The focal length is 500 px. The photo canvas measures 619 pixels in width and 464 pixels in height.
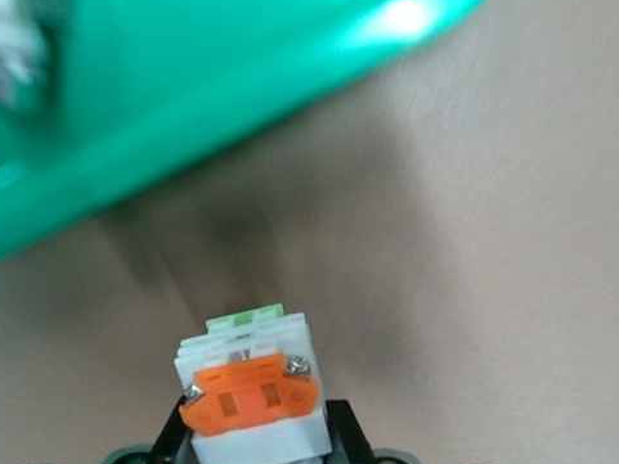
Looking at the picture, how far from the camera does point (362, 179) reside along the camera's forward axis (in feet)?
0.566

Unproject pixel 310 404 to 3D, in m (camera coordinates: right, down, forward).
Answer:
(0.000, 0.046, 0.131)

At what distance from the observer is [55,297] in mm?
192

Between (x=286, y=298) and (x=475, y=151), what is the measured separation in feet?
0.279

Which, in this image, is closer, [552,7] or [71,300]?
[552,7]

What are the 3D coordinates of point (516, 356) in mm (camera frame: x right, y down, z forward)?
(79, 48, 191)

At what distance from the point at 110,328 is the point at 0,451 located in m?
0.088

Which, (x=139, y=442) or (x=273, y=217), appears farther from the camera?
(x=139, y=442)

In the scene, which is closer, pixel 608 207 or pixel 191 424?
pixel 191 424

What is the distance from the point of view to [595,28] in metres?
0.154

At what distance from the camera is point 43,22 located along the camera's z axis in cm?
15.5

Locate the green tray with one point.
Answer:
(268, 77)

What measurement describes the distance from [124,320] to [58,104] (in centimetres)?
8.4

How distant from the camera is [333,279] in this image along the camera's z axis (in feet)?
0.605

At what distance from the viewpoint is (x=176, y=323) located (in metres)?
0.193

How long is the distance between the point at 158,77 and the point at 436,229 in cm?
10.7

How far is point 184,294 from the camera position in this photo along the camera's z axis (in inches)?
7.45

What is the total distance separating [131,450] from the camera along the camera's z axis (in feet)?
0.418
